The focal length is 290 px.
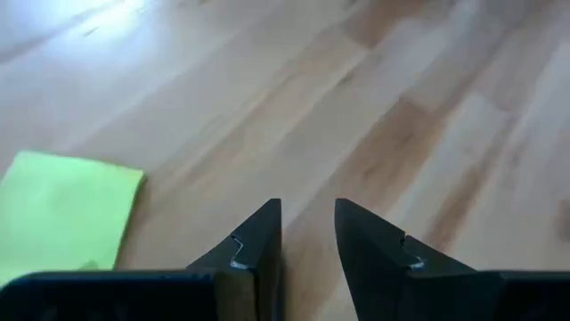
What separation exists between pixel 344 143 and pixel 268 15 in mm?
136

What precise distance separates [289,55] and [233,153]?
3.91 inches

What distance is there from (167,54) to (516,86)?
0.301 m

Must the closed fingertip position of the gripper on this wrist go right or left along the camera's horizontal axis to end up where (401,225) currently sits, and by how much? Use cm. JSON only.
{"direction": "right", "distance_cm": 6.6}

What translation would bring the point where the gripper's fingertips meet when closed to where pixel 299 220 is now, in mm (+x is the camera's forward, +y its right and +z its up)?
(75, -2, -18)

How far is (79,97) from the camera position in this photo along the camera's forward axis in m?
0.199

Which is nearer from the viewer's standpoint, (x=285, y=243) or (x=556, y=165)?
(x=285, y=243)

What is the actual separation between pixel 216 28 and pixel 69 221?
6.97 inches

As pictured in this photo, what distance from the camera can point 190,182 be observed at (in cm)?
18.5

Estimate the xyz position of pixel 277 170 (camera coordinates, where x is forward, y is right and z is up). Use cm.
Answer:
(19.6, -0.6, -0.5)

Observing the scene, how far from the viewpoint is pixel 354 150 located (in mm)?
210

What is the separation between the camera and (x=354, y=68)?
0.791ft

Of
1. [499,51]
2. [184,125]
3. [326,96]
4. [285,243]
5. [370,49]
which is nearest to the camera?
[285,243]

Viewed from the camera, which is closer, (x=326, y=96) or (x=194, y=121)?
(x=194, y=121)

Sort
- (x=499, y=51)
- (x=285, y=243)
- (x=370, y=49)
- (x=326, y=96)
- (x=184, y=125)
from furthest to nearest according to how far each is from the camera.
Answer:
(x=499, y=51) → (x=370, y=49) → (x=326, y=96) → (x=184, y=125) → (x=285, y=243)

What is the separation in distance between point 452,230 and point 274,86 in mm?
164

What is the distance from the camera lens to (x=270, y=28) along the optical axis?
0.811 ft

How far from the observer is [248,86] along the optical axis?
221mm

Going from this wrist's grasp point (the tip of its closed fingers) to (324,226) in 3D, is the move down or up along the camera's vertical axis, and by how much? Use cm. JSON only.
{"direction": "down", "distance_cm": 2.1}

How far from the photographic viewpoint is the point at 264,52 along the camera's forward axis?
0.236 m

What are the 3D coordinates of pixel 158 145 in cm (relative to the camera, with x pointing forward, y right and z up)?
(19.3, -8.6, 1.2)

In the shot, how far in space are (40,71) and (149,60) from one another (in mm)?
73

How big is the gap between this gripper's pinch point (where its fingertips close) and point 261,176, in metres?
0.088

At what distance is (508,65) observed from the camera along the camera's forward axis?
10.49 inches

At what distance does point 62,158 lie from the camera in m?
0.181

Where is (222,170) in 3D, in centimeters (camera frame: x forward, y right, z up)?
(19.1, -4.3, -0.5)

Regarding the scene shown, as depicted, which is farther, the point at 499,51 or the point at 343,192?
the point at 499,51
